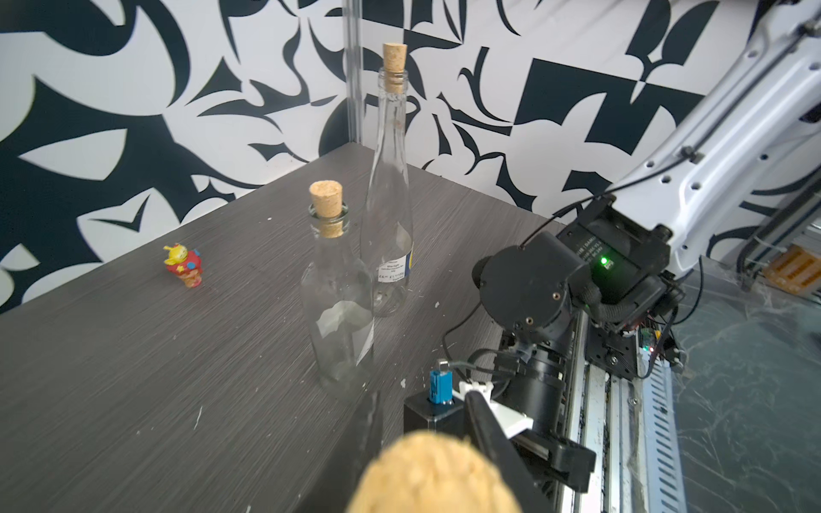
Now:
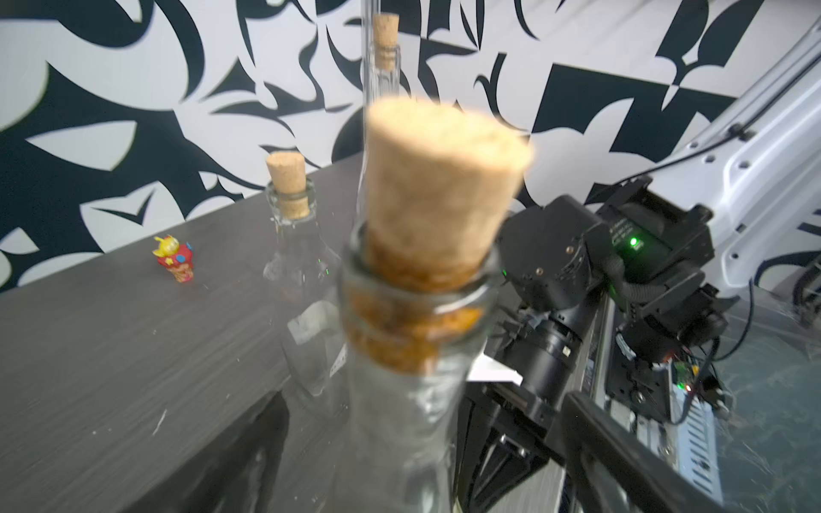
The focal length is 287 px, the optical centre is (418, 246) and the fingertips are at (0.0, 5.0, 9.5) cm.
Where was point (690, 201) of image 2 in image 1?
[652, 221]
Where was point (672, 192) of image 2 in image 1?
[635, 211]
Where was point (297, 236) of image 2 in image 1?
[331, 251]
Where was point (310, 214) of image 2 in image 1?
[343, 234]
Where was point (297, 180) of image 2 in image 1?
[336, 206]
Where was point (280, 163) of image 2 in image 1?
[324, 193]
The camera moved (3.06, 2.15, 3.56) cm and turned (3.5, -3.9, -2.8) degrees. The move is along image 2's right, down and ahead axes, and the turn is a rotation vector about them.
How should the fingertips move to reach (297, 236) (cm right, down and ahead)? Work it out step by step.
Same point in image 1: (331, 251)
Lens distortion: small
Corrected for the turn = (331, 251) rotated by (-3.5, 3.9, 2.8) degrees = (351, 265)
Parallax in x = 351 - 297 = 54 px
Pixels from centre = 351 - 418 = -67 px
Depth = (focal length * move right - pixels from centre * move ahead) / parallax = (287 * 3.06 - (-67) * 3.56) / 54 = (878.22 - (-238.52)) / 54 = 1116.74 / 54 = 20.7 cm
Right of the camera = (x - centre x) * depth / focal length = (297 - 418) * 20.7 / 287 = -8.7 cm
Down from the camera = (y - centre y) * depth / focal length = (236 - 246) * 20.7 / 287 = -0.7 cm
Offset = (right, down, depth) - fingertips = (-8.7, -0.7, 20.7) - (0.0, 5.0, 9.5) = (-8.7, -5.7, 11.2) cm
Would closing now pinch that exact spot? no
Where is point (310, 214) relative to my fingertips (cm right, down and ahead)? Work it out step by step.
Same point in image 1: (343, 234)
Lens distortion: small
Corrected for the turn = (343, 234) rotated by (-3.5, 3.9, 2.8) degrees = (364, 248)
Parallax in x = 364 - 310 = 54 px
Pixels from centre = 364 - 418 = -54 px
Depth = (focal length * move right - pixels from centre * move ahead) / parallax = (287 * 3.06 - (-54) * 3.56) / 54 = (878.22 - (-192.24)) / 54 = 1070.46 / 54 = 19.8 cm
Right of the camera = (x - centre x) * depth / focal length = (310 - 418) * 19.8 / 287 = -7.5 cm
Down from the camera = (y - centre y) * depth / focal length = (214 - 246) * 19.8 / 287 = -2.2 cm
Offset = (right, down, depth) - fingertips = (-7.5, -2.2, 19.8) - (0.0, 5.0, 9.5) = (-7.5, -7.2, 10.3) cm
Would closing now pinch that exact spot? no
